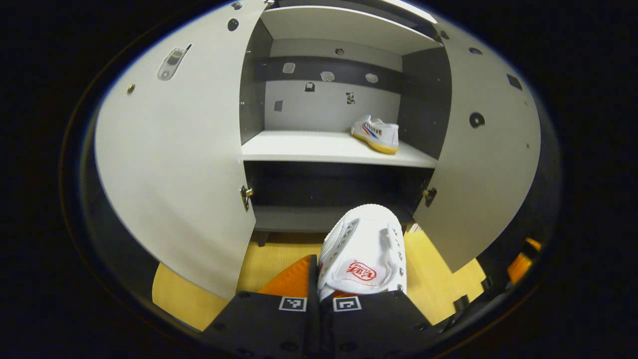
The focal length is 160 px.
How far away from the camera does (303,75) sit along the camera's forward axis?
1.408 feet

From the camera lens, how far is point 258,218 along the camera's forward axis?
38.9cm

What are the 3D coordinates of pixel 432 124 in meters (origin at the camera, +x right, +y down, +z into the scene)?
(0.321, -0.180, 0.338)

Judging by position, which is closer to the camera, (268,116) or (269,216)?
(269,216)

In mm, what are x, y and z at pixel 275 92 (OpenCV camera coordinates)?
(-146, -344, 457)

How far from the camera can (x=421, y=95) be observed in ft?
1.151

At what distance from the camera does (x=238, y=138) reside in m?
0.258

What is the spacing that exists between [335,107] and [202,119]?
463 millimetres

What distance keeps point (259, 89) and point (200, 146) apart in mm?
364

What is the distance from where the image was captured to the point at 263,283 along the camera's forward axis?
324 millimetres

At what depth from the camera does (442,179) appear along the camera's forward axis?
0.988 ft

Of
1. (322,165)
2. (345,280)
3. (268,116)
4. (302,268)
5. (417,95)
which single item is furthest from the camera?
(322,165)

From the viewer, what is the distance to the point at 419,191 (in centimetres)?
39.6

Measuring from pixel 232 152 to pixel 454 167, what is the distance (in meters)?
0.455

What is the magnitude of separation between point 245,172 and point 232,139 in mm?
101

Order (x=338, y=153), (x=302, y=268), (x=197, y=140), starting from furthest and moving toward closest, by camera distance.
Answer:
(x=338, y=153) > (x=197, y=140) > (x=302, y=268)

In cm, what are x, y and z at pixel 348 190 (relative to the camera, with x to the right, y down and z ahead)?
(10.0, 3.6, 52.7)

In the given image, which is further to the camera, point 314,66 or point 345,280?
point 314,66

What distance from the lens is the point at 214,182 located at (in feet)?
0.620

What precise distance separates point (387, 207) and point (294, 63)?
2.051 ft

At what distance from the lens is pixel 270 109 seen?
0.488m

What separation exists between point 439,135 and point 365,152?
0.737 feet

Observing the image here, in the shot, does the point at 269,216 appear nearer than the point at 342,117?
Yes
